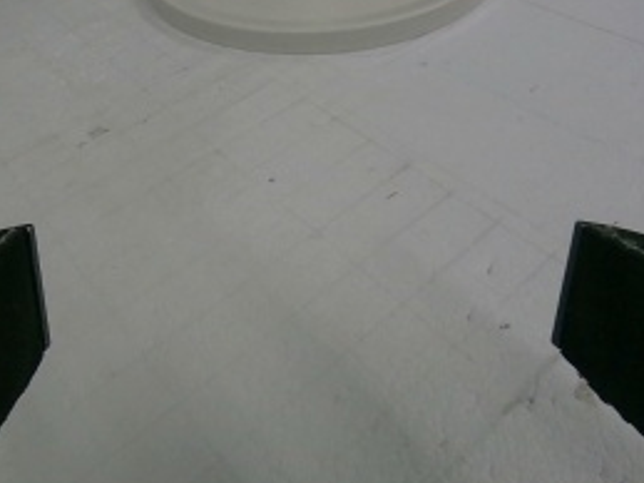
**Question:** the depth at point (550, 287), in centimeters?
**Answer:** Close to 17.6 cm.

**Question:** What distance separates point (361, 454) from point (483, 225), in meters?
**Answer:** I'd say 0.089 m.

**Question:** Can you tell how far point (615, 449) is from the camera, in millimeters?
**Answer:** Maybe 146 mm.

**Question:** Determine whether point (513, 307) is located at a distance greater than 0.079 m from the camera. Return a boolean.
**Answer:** True

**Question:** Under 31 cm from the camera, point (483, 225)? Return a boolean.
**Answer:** True

